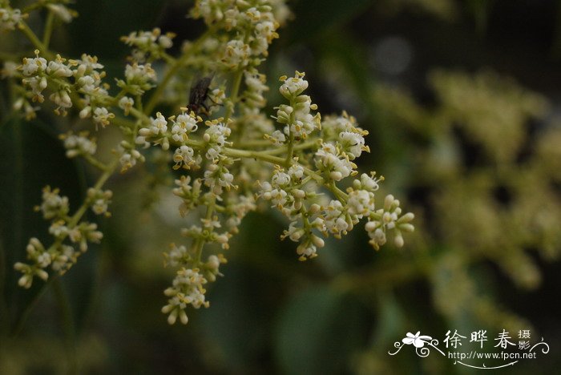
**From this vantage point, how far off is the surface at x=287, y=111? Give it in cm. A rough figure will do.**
18

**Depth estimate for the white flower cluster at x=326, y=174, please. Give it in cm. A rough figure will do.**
18

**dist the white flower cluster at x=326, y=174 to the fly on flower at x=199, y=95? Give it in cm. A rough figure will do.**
3

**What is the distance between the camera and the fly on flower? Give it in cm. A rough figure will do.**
20

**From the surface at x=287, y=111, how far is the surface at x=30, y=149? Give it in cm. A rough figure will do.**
7

